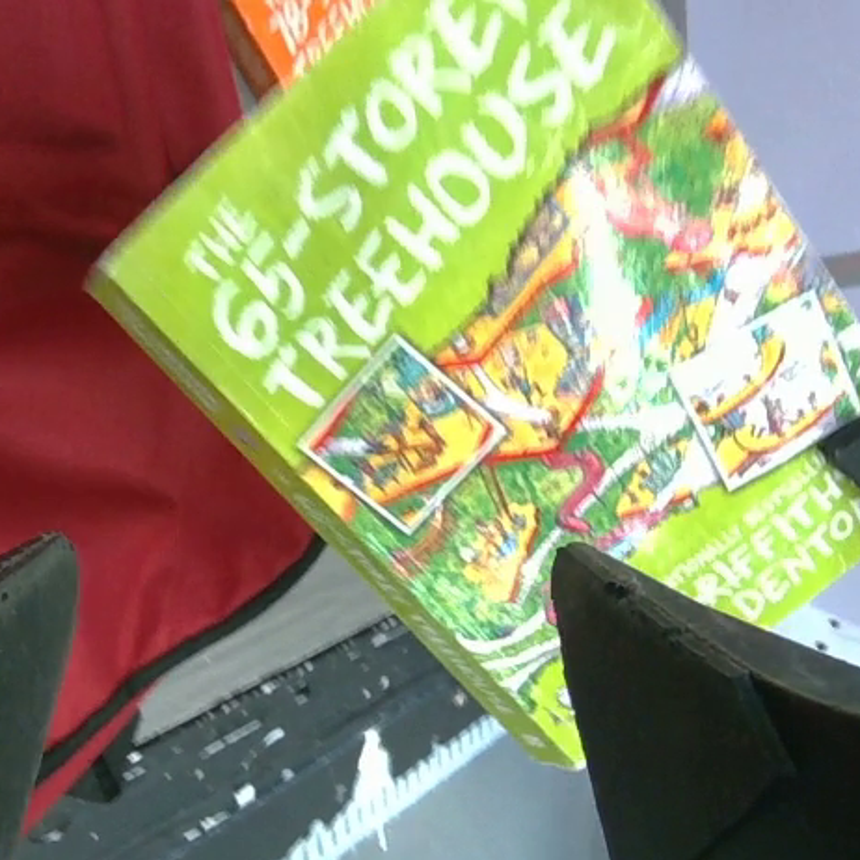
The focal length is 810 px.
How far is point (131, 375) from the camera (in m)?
0.32
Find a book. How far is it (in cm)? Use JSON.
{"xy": [471, 283], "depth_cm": 18.5}
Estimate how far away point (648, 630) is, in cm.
10.1
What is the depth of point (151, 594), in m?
0.34
